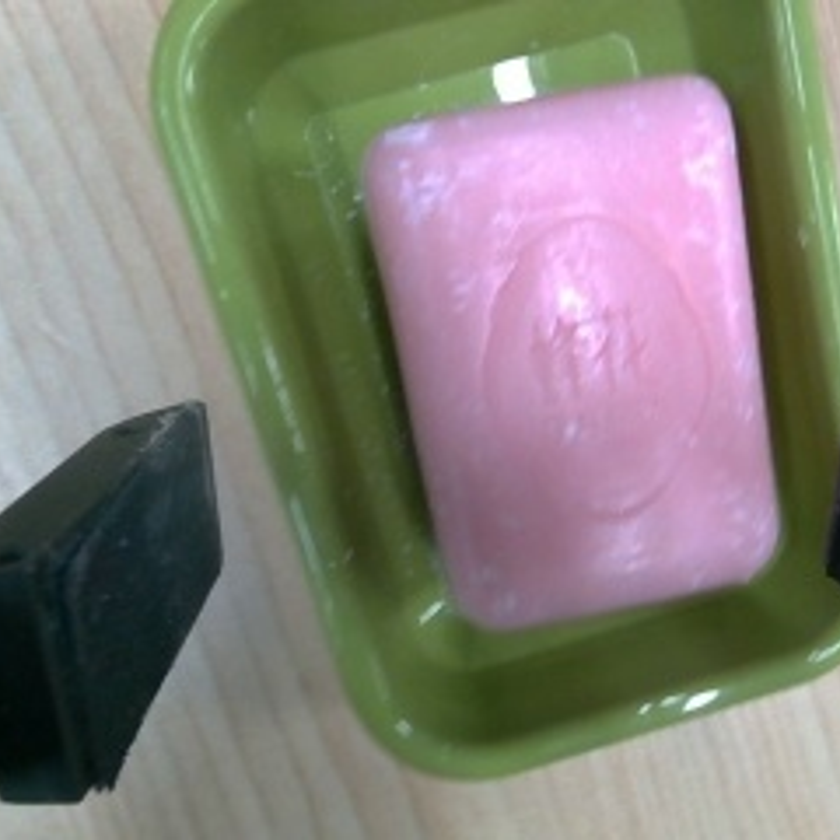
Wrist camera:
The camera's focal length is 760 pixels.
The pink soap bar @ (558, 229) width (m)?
approx. 0.048 m
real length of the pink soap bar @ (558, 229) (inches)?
approx. 2.8 in
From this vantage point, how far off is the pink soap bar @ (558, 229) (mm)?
approx. 98 mm
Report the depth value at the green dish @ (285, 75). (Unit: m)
approx. 0.116 m
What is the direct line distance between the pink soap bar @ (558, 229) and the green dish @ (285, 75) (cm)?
approx. 5.2 cm
